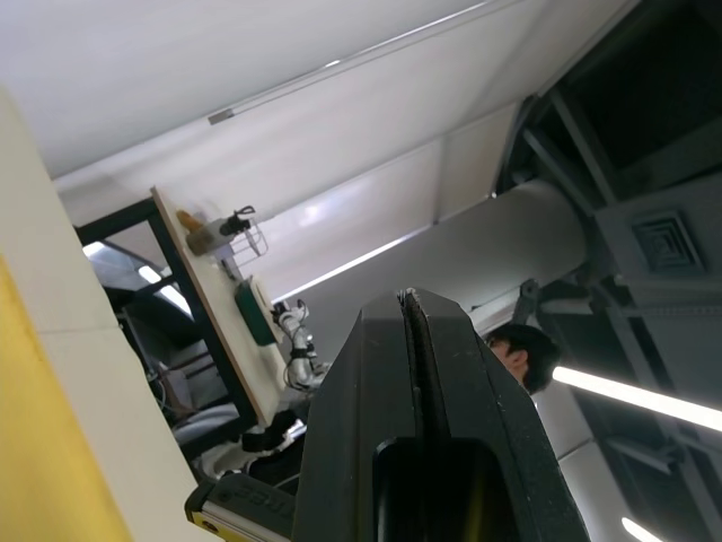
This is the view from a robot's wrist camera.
which is nearer, the surface at (5, 399) or the surface at (254, 393)
Format: JSON -> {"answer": "surface at (5, 399)"}
Find the real distance, not the image one, between the surface at (183, 42) and the surface at (508, 407). [centimeters] Format: JSON -> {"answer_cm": 107.7}
Which one is closer to the lens, the surface at (183, 42) or the surface at (225, 242), in this image? Format: JSON -> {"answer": "surface at (183, 42)"}
